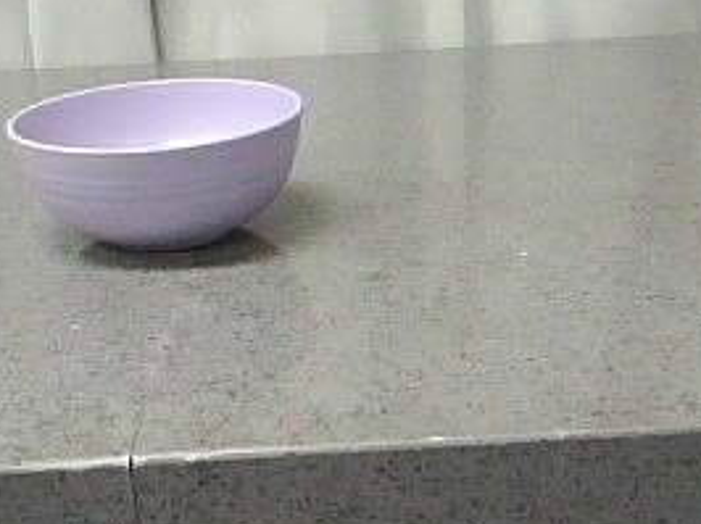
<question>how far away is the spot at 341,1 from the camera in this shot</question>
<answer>Around 101 centimetres.</answer>
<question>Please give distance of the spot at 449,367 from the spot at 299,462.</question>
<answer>Approximately 8 centimetres.</answer>
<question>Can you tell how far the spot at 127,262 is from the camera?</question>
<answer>That's 58 centimetres.</answer>
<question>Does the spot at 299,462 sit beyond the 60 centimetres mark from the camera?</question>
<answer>no</answer>
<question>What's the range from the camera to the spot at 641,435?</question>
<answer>41 centimetres.</answer>
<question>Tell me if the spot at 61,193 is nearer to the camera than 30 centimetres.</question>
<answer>no</answer>
